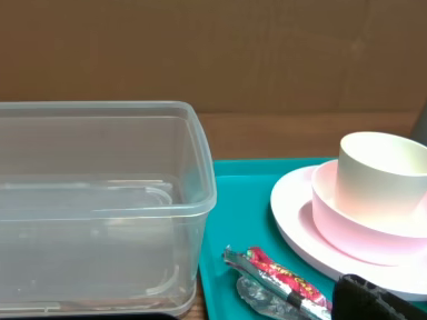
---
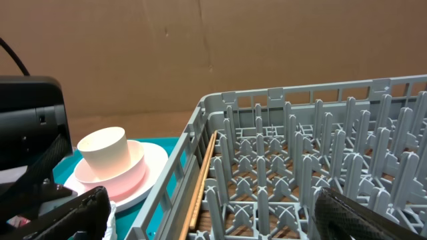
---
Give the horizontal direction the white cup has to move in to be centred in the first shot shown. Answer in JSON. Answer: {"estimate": "left"}
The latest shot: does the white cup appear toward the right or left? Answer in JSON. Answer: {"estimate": "left"}
